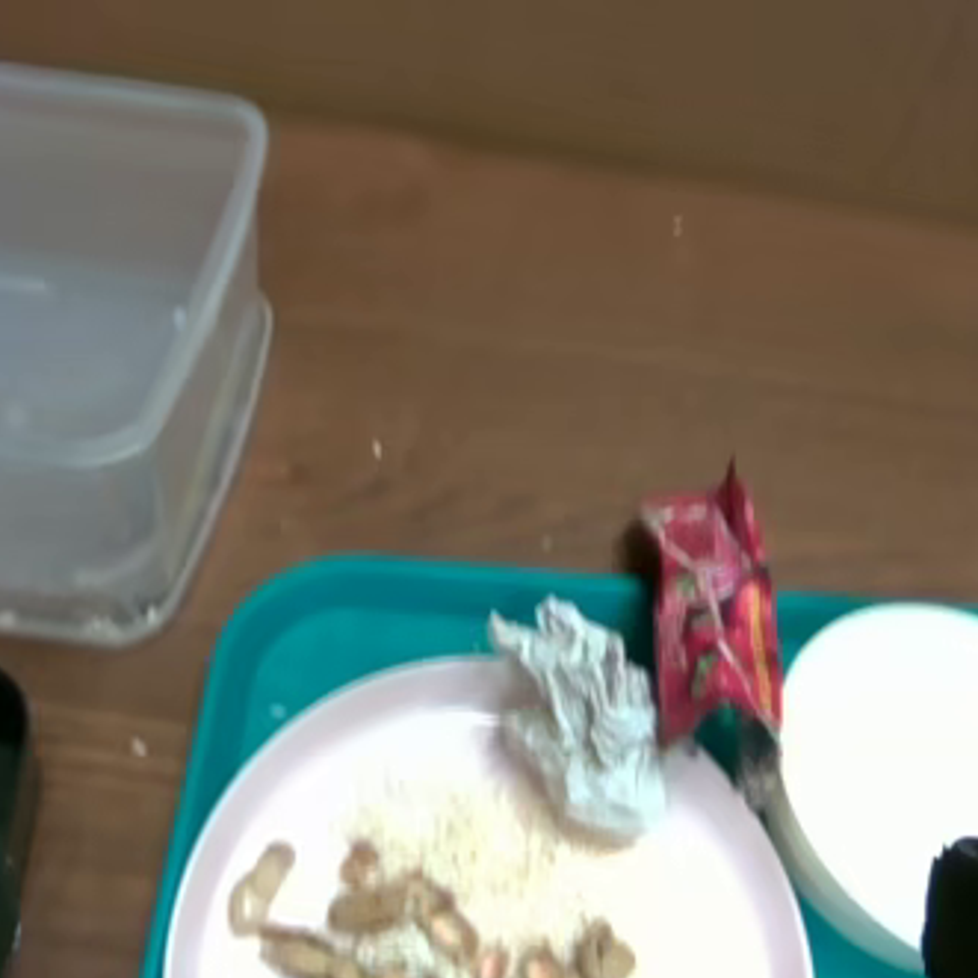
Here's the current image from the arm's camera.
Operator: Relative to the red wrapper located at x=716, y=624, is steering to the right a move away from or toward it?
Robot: Toward
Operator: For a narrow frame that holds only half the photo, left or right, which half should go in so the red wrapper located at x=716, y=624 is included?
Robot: Right
